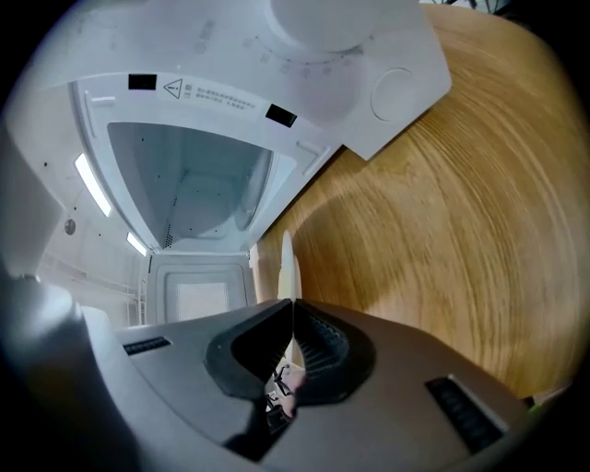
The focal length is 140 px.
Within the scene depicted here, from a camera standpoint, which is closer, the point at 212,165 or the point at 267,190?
the point at 267,190

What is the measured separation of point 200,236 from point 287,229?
0.229m

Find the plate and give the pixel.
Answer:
(287, 263)

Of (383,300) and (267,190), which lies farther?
(267,190)

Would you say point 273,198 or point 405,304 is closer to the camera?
point 405,304

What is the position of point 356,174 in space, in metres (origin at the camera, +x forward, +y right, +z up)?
(0.128, 0.060, 0.060)

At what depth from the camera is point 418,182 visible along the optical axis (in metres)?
0.082

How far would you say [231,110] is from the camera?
0.242 feet

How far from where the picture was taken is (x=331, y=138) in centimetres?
11.2

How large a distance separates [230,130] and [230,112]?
14 mm

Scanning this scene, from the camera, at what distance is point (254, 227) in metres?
0.240

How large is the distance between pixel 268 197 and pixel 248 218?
8.0 centimetres

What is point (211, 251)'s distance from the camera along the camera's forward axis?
0.302m

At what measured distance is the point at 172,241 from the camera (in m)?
0.253

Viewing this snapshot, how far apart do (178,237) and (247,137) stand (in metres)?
0.298

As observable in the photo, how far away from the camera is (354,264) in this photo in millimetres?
128

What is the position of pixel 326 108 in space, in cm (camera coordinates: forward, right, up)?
(6.1, 1.7, 7.0)

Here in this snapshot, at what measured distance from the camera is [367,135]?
3.15 inches
